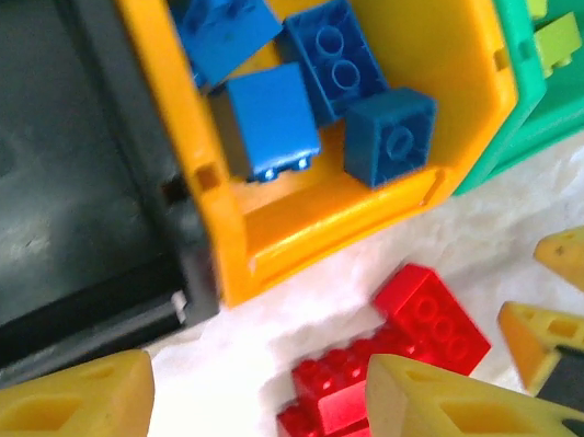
Are my fingertips within 9 inches of the blue lego located at (389, 130)?
=> yes
Is my end effector aligned on the orange-yellow bin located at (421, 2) inside 2 inches?
=> no
Tell me the sideways offset of the blue brick located at (323, 38) relative to the end effector.
=> right 1.1 inches
Please estimate how far the orange-yellow bin lies ahead of the gripper tips along its pointing axis.
=> around 4.5 inches
Would the gripper still be short of the blue brick located at (323, 38) after advancing 4 inches in the direction it points?
=> yes
